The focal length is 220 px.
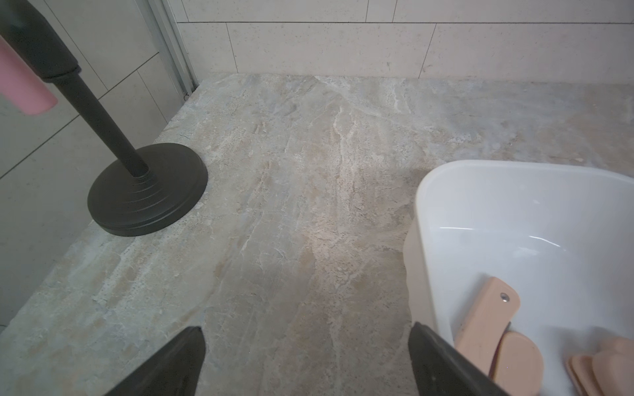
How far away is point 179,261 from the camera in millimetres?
190

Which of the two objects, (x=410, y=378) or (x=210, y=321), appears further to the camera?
(x=210, y=321)

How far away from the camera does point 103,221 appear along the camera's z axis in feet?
0.67

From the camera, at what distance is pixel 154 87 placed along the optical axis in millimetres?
361

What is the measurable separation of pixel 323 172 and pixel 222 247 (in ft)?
0.41

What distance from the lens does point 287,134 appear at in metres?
0.28

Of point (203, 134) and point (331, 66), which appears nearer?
point (203, 134)

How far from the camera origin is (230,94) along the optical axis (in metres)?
0.35

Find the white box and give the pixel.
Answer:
(425, 219)

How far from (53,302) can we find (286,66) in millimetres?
395

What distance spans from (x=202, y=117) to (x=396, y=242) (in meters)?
0.30

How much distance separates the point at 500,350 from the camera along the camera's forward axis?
0.14m

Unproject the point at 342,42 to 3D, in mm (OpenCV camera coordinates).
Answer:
(53, -241, 344)

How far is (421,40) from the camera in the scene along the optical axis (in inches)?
13.18

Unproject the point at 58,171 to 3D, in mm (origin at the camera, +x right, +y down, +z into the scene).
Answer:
(-270, -38, 238)

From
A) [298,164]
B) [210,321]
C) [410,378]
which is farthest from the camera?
[298,164]

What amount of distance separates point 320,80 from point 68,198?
36.3 centimetres

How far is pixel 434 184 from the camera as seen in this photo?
15.0 centimetres
